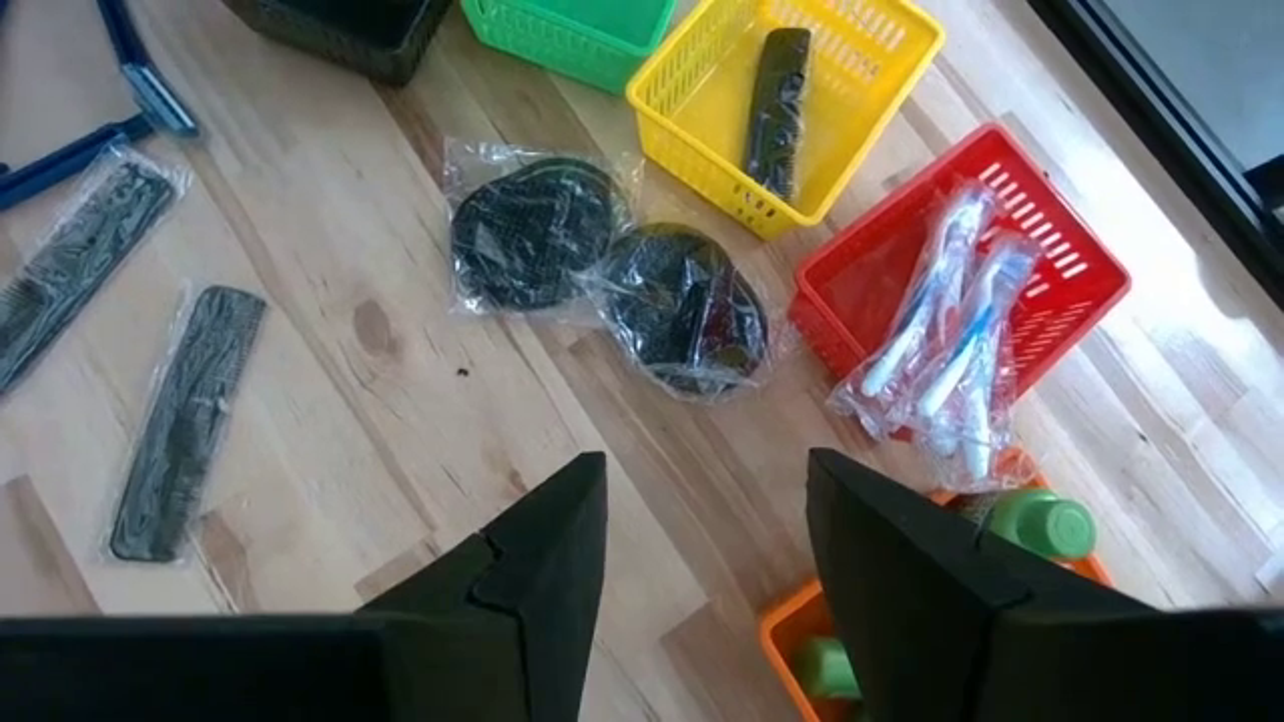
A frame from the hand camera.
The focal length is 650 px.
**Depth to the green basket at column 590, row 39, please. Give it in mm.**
320 millimetres.

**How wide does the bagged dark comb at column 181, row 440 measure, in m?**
0.03 metres.

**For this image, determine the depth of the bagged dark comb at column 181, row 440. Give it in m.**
0.29 metres.

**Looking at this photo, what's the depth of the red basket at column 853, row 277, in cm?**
37 centimetres.

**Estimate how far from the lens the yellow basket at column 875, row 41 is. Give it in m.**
0.37 metres.

